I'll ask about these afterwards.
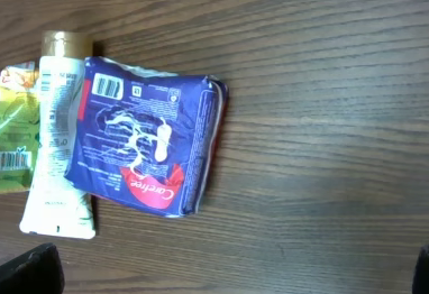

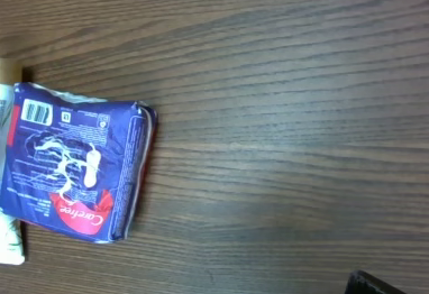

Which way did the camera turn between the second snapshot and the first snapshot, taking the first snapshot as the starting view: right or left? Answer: right
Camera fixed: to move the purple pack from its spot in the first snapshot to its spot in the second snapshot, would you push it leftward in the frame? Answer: yes
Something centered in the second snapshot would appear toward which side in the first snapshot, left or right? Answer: right
